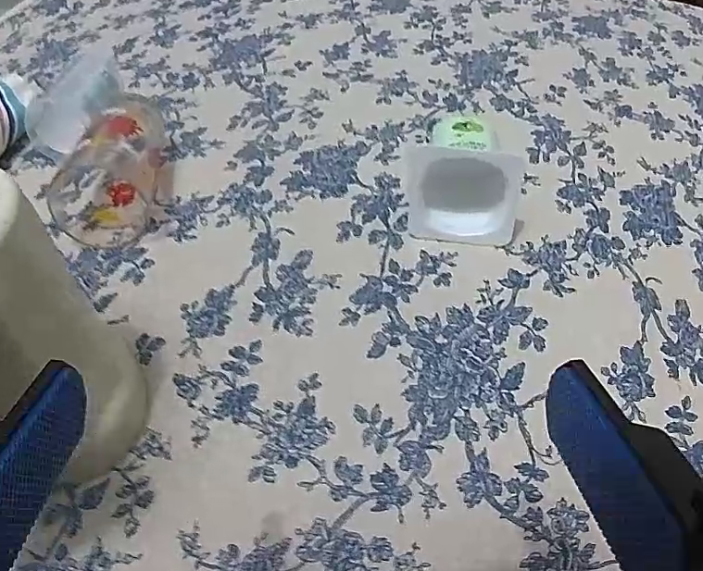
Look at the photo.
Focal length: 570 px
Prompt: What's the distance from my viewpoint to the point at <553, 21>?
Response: 0.552 meters

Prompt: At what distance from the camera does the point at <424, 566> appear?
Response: 0.219 meters

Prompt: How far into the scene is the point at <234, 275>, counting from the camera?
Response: 0.328 meters

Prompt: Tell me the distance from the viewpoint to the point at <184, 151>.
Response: 0.409 meters

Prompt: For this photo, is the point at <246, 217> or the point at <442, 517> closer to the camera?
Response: the point at <442, 517>

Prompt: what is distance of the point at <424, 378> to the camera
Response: 0.281 meters

